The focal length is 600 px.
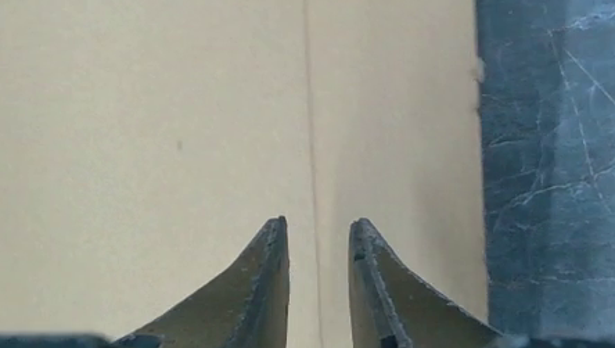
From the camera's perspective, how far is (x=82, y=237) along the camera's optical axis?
0.281m

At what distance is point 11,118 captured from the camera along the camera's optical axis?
0.300 metres

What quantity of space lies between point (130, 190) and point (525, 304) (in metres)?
0.172

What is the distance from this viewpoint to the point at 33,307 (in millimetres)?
293

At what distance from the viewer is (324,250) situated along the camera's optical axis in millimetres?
232

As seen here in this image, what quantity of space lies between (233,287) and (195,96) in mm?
168

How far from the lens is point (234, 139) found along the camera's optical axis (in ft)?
0.811

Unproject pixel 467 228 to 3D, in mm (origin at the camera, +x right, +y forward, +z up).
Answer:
(60, 223, -20)

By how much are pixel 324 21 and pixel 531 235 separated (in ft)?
0.371

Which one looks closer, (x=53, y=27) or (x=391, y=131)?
(x=391, y=131)

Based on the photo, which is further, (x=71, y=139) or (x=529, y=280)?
(x=71, y=139)

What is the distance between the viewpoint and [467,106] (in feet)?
0.732

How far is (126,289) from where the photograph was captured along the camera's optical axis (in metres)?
0.270

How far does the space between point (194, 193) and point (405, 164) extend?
0.090 m

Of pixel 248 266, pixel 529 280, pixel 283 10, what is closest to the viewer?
pixel 248 266

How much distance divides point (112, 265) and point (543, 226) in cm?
18.5

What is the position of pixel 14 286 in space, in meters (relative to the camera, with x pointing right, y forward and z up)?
(-0.144, 0.299, -0.055)

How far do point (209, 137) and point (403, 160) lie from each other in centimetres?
8.2

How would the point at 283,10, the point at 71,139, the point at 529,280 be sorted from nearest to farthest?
the point at 529,280, the point at 283,10, the point at 71,139

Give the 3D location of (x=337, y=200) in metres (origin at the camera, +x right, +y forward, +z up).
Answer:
(0.012, 0.231, -0.010)

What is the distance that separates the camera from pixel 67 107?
28.5cm

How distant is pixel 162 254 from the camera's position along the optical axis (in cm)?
26.2

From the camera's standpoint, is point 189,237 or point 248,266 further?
point 189,237
